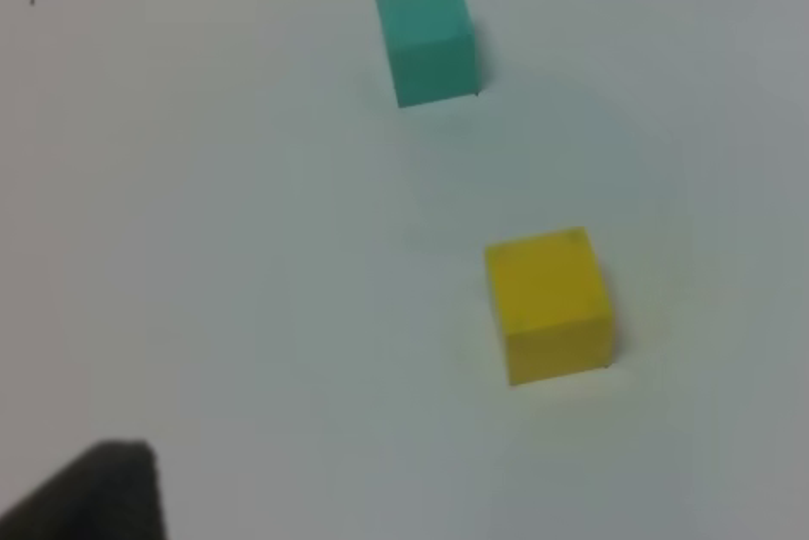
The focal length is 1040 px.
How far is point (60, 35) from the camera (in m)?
0.534
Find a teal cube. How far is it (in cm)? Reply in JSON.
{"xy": [424, 12], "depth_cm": 47.0}
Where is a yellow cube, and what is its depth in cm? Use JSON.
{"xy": [556, 319], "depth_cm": 36.8}
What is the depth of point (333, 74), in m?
0.509
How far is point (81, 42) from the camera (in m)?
0.531
